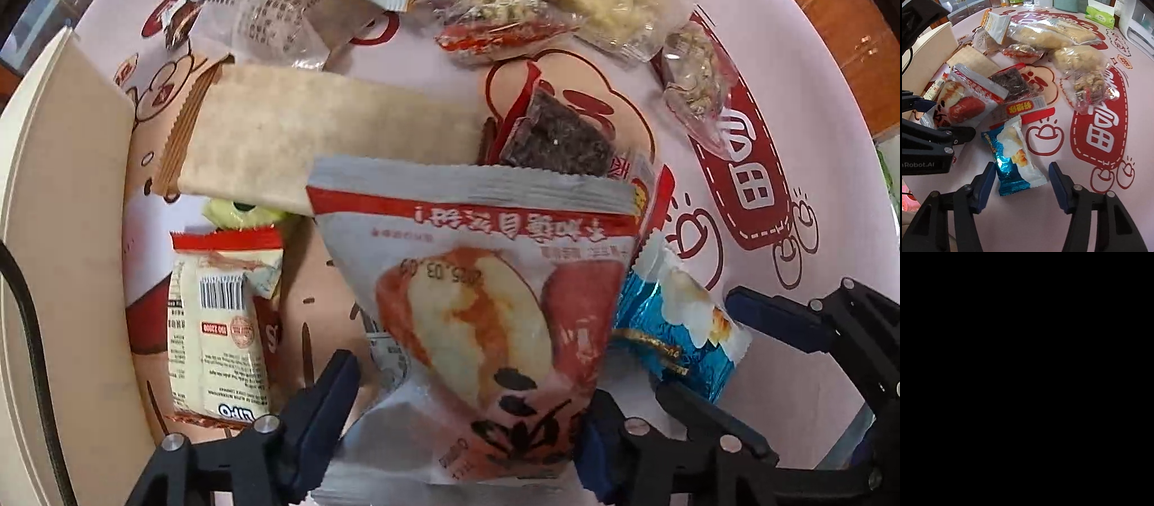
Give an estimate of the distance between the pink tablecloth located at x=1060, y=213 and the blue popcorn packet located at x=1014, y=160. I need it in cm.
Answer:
approx. 8.4 centimeters
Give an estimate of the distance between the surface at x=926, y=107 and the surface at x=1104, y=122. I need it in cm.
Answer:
approx. 23.6 centimeters
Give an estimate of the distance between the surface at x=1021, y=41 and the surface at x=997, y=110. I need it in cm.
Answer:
approx. 11.0 centimeters
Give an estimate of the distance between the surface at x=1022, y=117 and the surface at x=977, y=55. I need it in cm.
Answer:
approx. 13.6 centimeters
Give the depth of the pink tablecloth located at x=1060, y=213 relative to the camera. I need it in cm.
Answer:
approx. 10.5 centimeters
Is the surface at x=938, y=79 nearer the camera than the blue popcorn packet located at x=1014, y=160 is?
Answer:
nope
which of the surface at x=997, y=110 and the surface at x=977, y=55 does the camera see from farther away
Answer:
the surface at x=977, y=55
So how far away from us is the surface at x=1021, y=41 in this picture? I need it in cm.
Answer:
approx. 14.3 centimeters
